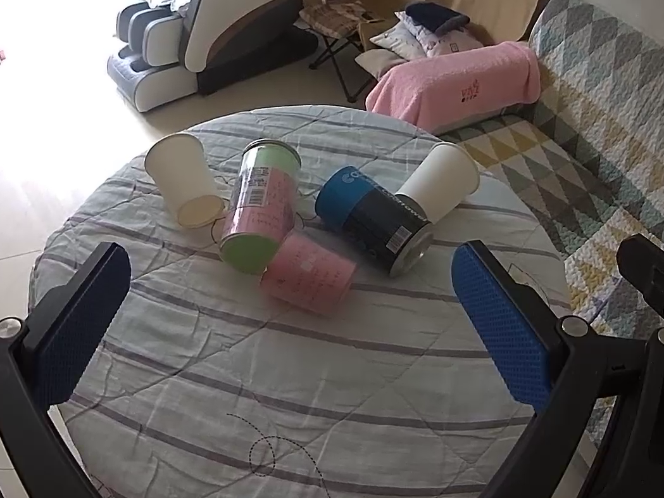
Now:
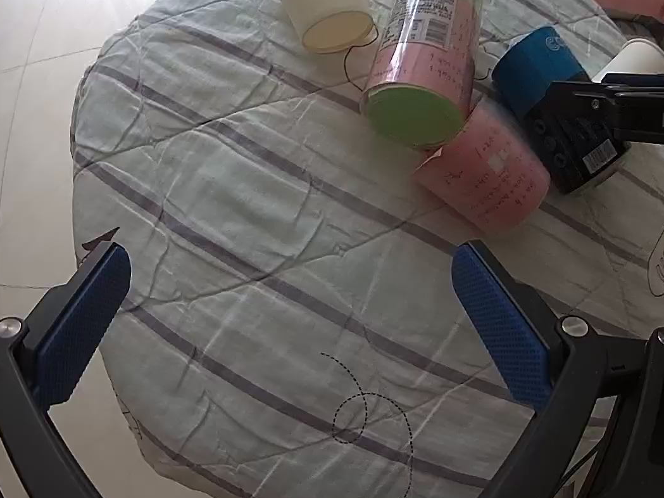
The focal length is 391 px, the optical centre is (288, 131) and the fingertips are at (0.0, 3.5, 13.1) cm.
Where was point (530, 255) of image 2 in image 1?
[373, 324]
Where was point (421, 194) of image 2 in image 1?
[275, 302]
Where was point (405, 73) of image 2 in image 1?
[237, 227]
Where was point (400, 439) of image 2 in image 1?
[307, 467]
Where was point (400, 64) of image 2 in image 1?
[238, 222]
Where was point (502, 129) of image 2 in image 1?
[310, 244]
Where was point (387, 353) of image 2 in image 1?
[274, 407]
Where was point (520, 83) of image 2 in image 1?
[334, 211]
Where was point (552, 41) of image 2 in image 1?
[347, 176]
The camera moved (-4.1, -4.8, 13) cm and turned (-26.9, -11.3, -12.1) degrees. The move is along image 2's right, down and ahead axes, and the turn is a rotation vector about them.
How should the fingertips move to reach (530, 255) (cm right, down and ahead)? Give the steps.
Same point in image 1: (373, 324)
Lens distortion: too large to triangulate
Depth ≈ 21.4 cm
Right of the camera ≈ 16.2 cm
Down from the camera ≈ 8.2 cm
From the fingertips = (right, down, depth) - fingertips = (16.2, 8.2, 21.4) - (0.0, 3.5, 13.1) = (16.2, 4.7, 8.3) cm
Is that point where the fingertips would close? no
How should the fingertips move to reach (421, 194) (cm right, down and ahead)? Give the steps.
Same point in image 1: (275, 302)
Lens distortion: too large to triangulate
Depth ≈ 23.7 cm
Right of the camera ≈ 8.5 cm
Down from the camera ≈ 4.0 cm
From the fingertips = (right, down, depth) - fingertips = (8.5, 4.0, 23.7) - (0.0, 3.5, 13.1) = (8.5, 0.5, 10.6) cm
Is that point where the fingertips would close? no
